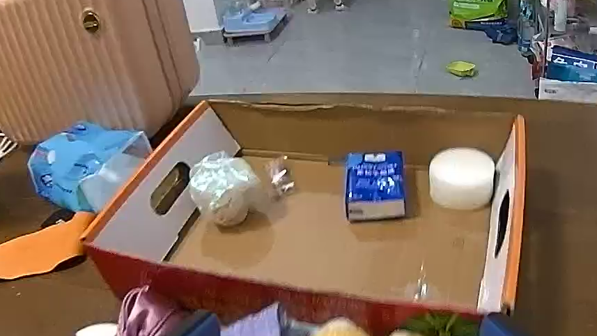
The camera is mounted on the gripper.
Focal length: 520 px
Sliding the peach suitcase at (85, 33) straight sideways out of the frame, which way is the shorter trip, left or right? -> left
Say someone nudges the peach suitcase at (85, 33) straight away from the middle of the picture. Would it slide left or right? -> left
